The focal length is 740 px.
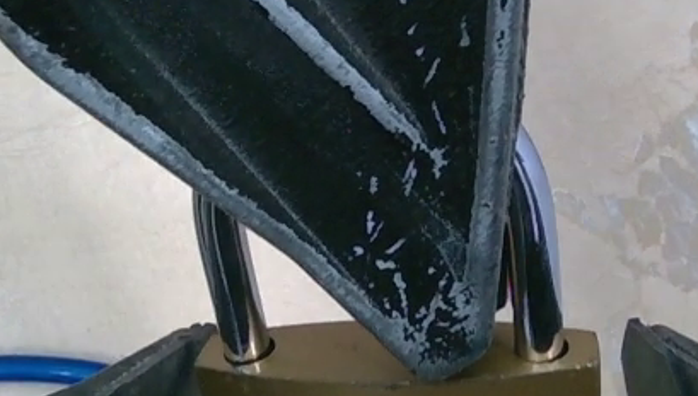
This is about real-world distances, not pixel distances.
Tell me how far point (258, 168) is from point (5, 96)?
0.34m

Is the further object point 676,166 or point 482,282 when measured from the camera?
point 676,166

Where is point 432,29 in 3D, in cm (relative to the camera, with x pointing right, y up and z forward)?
(1.0, 2.0, 8.7)

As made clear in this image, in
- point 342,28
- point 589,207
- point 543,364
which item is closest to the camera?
point 342,28

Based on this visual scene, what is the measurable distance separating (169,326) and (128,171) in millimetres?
80

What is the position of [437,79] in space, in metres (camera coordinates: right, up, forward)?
(0.011, 0.014, 0.089)

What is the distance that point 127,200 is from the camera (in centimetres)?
37.6

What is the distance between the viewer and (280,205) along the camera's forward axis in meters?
0.10

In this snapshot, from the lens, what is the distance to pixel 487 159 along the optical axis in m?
0.09

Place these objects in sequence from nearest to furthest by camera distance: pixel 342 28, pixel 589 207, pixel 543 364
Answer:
pixel 342 28 → pixel 543 364 → pixel 589 207

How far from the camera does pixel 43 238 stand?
0.37 meters

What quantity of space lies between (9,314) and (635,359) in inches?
12.25

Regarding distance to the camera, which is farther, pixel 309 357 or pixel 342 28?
pixel 309 357

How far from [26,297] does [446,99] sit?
323 millimetres

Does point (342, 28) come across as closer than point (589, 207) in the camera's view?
Yes

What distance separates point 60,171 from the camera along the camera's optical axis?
0.38m

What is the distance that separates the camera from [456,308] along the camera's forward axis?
3.99 inches

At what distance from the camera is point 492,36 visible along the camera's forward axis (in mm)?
85

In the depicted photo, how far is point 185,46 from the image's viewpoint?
9.2cm

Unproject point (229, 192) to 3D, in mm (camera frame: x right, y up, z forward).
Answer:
(-15, 1, 95)

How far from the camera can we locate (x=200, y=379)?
0.13 m

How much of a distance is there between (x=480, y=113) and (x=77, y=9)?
4.8 cm

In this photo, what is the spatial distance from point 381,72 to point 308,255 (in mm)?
27
